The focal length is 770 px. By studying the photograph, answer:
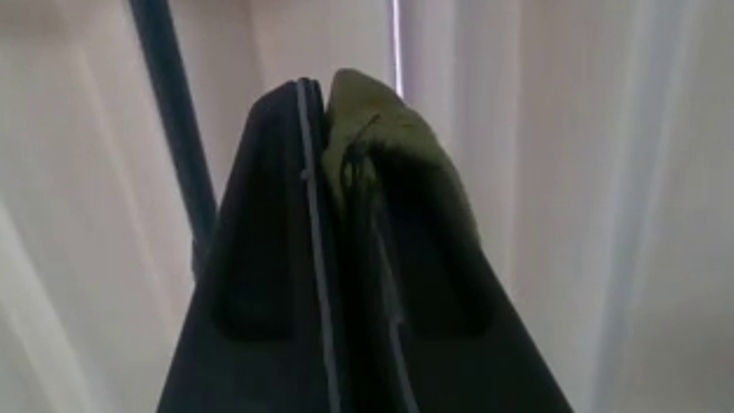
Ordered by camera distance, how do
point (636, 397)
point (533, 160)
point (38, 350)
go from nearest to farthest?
point (533, 160), point (38, 350), point (636, 397)

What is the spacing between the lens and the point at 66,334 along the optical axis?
0.868 m

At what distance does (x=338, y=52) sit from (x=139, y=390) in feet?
1.929

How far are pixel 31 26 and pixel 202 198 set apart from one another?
0.291 meters

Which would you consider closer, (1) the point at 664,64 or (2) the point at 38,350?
(1) the point at 664,64

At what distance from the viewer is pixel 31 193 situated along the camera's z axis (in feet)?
2.323

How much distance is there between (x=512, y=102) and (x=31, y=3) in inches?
17.18

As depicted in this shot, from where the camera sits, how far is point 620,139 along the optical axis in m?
0.731

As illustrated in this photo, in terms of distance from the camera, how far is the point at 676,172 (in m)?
0.798

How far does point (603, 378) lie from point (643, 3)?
1.868ft

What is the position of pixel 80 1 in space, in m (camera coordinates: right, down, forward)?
(-0.233, -0.167, 0.584)

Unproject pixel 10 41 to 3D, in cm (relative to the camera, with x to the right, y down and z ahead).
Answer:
(-30.0, -13.9, 59.8)

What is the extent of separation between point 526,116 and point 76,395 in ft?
2.209

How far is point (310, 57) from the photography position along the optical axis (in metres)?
0.662

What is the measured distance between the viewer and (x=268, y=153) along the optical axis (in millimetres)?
113

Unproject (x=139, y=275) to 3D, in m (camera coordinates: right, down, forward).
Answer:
(-0.256, 0.076, 0.833)

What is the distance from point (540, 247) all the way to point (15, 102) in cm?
55.8

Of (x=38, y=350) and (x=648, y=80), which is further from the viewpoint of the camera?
(x=38, y=350)

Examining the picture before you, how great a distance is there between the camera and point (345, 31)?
62.7cm

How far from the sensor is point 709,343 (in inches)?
39.00

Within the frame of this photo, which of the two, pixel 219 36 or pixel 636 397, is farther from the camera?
pixel 636 397

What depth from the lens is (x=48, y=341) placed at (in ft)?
2.950

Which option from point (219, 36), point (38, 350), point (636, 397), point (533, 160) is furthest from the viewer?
point (636, 397)
